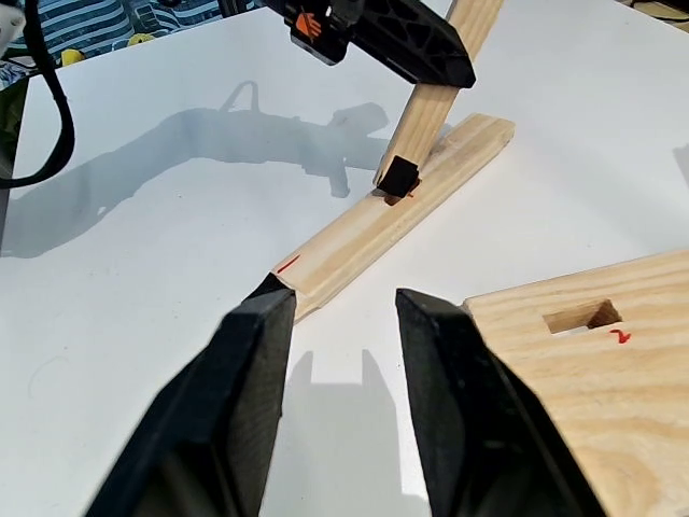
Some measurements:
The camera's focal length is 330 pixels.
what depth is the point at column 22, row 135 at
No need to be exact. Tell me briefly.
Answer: Around 340 millimeters.
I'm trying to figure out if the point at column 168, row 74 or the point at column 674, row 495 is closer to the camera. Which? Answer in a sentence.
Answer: It looks like the point at column 674, row 495 is nearer.
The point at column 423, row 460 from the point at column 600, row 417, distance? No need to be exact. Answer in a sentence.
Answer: They're about 104 millimeters apart.
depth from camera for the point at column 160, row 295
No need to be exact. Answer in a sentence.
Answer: I'd estimate 219 millimeters.
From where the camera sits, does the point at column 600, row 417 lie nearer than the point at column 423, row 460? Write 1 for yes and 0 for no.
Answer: 0
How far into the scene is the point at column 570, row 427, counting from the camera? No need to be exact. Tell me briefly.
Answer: 137 millimeters, roughly.
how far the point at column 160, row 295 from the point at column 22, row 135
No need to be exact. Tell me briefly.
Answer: Best guess: 299 millimeters.
